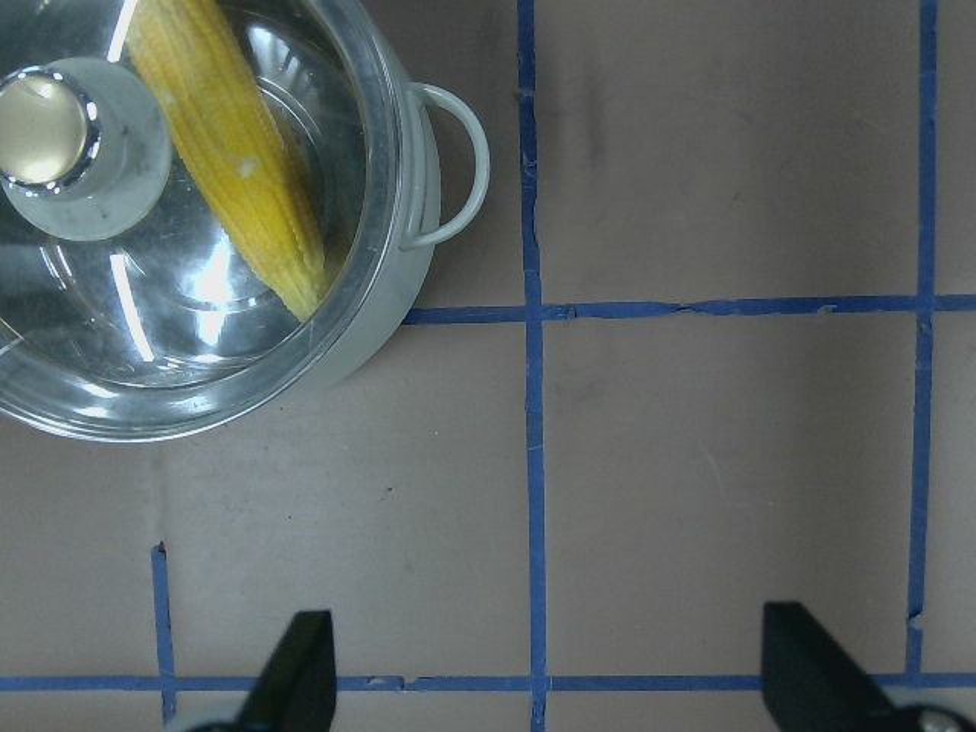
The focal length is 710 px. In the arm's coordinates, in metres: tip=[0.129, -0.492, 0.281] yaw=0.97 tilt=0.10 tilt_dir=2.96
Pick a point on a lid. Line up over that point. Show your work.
Lid: at (144, 331)
Going straight down, the gripper lands at: (531, 450)
Error right in the picture ≈ -0.207 m
Error up in the picture ≈ 0.076 m
Picture right, in the arm's axes = (cos(yaw), sin(yaw)) = (cos(0.97), sin(0.97)) = (0.565, 0.825)
Picture up, in the arm's axes = (-sin(yaw), cos(yaw)) = (-0.825, 0.565)
Move = error right × picture right + error up × picture up = -0.207 × (0.565, 0.825) + 0.076 × (-0.825, 0.565) = (-0.180, -0.128) m
New position = tip + move = (0.129, -0.492) + (-0.180, -0.128) = (-0.051, -0.620) m
Length of the move = √((-0.180)² + (-0.128)²) = 0.221 m
Lined up before the move (within 0.02 m)? 0.221 ≥ 0.02, so no
